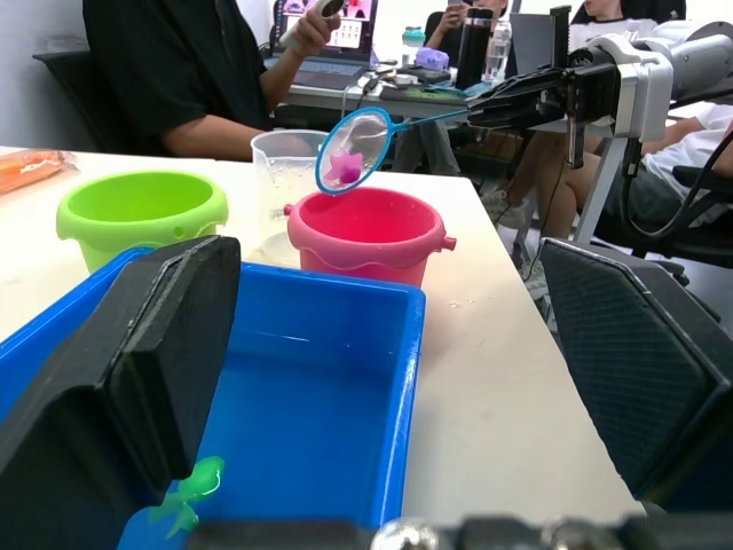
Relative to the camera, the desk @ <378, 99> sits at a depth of 111.1 cm.
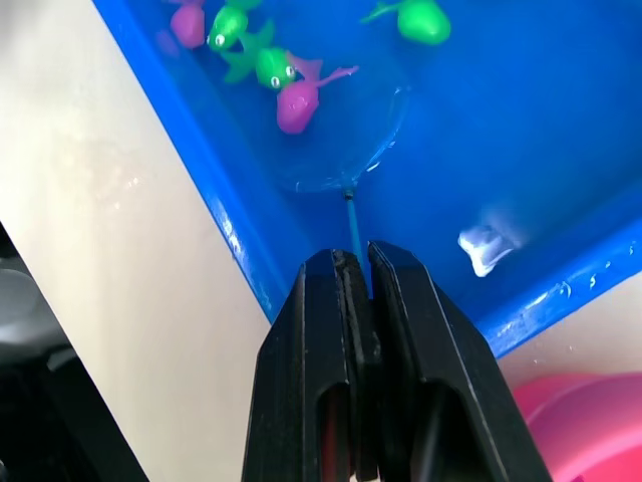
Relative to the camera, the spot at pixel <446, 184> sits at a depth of 15.6 cm.
